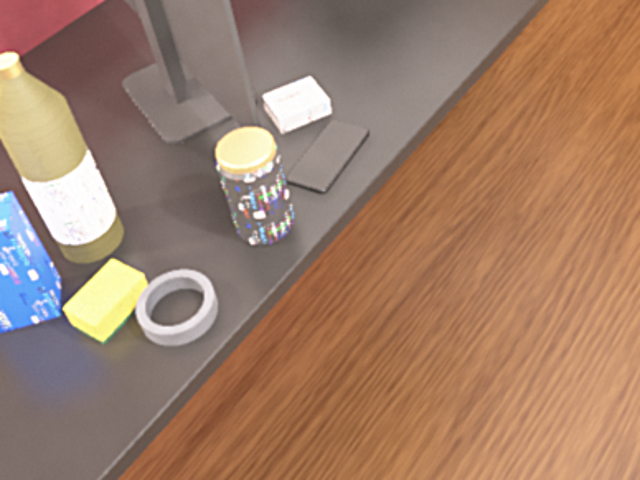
What is the depth value of the spot at (233, 447) in inches? Digits only. 69.6
What distance separates the bottle @ (55, 164) from the camera in inches? Digits only. 38.8
What's the camera's distance to the spot at (76, 299) in inches? Digits only. 40.3
Say whether the spot at (418, 178) sits closer to the lens than the spot at (210, 289) does. nope
